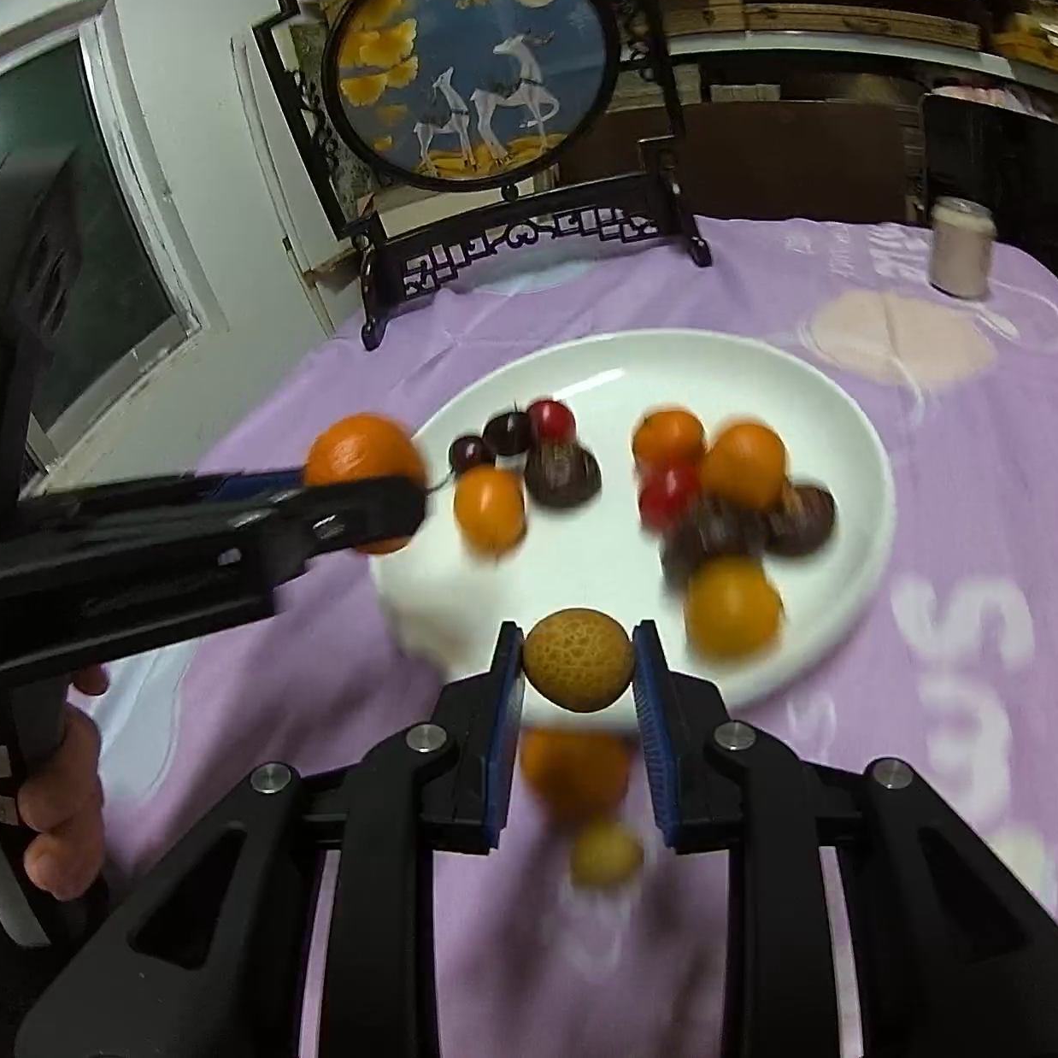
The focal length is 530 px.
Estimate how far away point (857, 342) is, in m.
0.343
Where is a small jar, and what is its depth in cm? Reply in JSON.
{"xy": [963, 246], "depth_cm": 33.9}
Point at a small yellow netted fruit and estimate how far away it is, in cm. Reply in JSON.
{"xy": [579, 658], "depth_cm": 10.8}
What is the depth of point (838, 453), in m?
0.240
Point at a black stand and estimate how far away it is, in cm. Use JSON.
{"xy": [486, 101], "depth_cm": 41.6}
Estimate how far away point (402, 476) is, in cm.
14.3
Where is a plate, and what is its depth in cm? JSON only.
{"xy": [658, 367], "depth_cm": 32.8}
